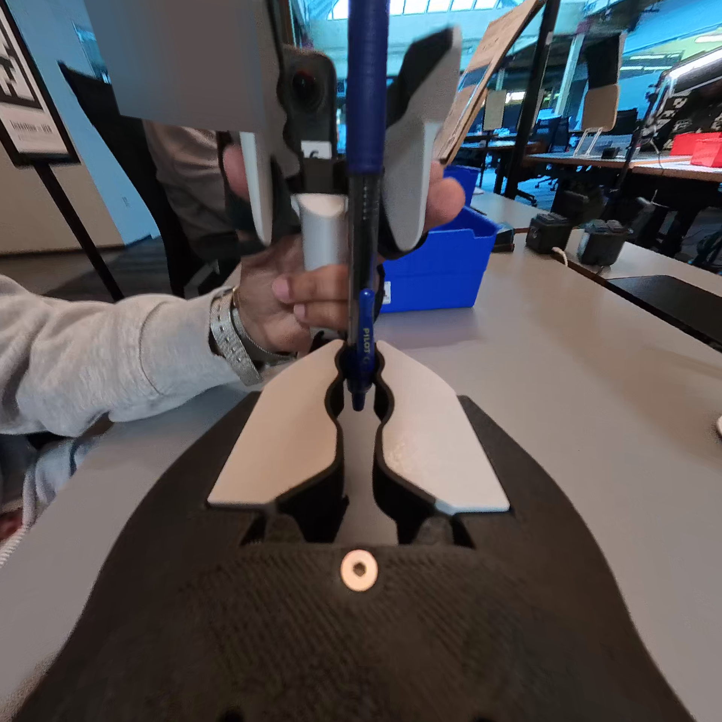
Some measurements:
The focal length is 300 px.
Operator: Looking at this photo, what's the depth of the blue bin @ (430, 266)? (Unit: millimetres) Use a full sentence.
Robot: The blue bin @ (430, 266) appears at a camera distance of 357 mm.
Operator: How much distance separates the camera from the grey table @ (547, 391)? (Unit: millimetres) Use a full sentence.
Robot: From the viewpoint of this photo, the grey table @ (547, 391) is 272 mm away.
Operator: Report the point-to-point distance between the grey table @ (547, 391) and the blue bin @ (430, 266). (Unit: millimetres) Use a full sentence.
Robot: From the grey table @ (547, 391) to the blue bin @ (430, 266) it is 185 mm.
